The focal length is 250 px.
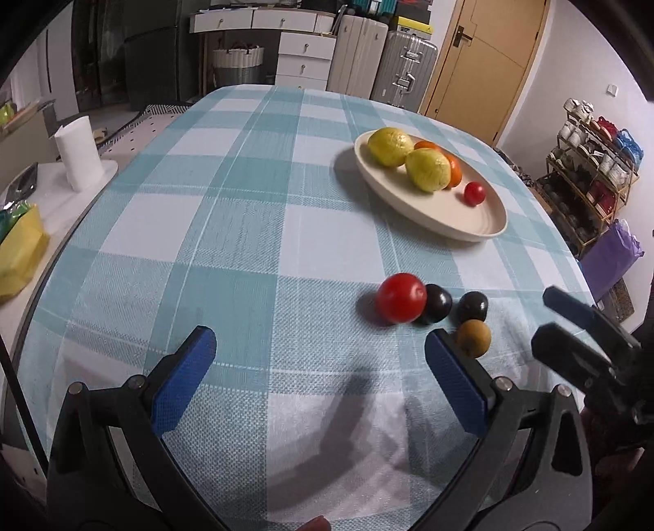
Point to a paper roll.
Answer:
(80, 153)

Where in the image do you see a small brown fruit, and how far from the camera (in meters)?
(473, 338), 0.152 meters

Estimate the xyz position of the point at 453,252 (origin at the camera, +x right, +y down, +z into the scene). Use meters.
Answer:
(0.139, -0.004, 0.238)

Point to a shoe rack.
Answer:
[593, 163]

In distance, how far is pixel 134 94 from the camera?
55.54 inches

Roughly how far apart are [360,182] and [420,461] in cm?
27.8

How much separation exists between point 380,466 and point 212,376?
116 millimetres

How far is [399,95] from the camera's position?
1626mm

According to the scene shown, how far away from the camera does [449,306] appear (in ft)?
0.549

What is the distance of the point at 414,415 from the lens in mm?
132

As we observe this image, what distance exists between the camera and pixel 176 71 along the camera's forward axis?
1333 mm

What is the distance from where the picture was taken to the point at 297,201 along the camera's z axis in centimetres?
24.1

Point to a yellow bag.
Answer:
[19, 249]

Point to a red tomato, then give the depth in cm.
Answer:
(401, 297), 15.6 cm

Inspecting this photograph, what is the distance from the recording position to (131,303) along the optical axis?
143 millimetres

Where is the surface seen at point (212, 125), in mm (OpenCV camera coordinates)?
(-171, -206, 331)

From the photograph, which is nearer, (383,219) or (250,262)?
(250,262)

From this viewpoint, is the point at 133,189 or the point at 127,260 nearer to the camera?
the point at 127,260

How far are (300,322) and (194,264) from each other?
0.302ft

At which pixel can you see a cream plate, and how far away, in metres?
(482, 221), 0.285 metres

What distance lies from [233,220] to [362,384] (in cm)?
16.8

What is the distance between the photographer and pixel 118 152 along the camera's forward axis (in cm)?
111.7
